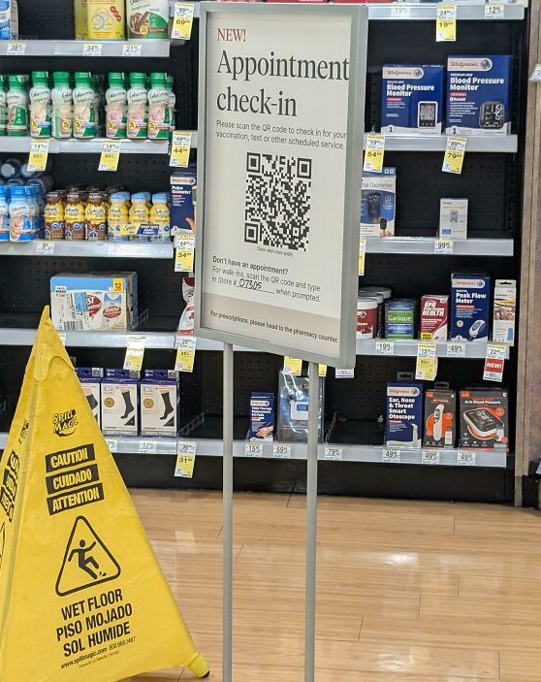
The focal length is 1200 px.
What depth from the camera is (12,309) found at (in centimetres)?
529

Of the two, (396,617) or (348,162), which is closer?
(348,162)

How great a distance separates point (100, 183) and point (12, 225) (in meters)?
0.54

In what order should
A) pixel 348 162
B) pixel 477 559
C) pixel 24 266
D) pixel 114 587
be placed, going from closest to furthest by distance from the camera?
1. pixel 348 162
2. pixel 114 587
3. pixel 477 559
4. pixel 24 266

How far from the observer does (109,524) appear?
127 inches

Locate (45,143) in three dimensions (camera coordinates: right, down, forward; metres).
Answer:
(-0.88, -0.77, 4.70)

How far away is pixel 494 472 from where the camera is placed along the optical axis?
4.82 m

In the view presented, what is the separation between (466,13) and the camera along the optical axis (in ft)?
14.4

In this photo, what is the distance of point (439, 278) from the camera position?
502 centimetres

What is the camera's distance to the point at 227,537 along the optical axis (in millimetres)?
2642

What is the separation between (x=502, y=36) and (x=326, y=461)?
6.02 feet

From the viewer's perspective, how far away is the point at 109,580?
3.23 m

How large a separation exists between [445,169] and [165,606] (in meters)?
2.00

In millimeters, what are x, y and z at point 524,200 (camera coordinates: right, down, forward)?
(959, -532, 4559)

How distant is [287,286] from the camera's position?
2397mm

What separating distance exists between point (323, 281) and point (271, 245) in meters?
0.15

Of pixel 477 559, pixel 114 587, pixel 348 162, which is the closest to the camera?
pixel 348 162

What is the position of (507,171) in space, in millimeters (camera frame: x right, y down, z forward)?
(962, -689, 4891)

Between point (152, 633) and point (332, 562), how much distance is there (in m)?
1.06

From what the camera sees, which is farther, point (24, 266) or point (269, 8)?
point (24, 266)

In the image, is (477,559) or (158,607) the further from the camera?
(477,559)

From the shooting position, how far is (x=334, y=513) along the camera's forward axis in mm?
4700

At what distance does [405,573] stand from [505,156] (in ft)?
5.90
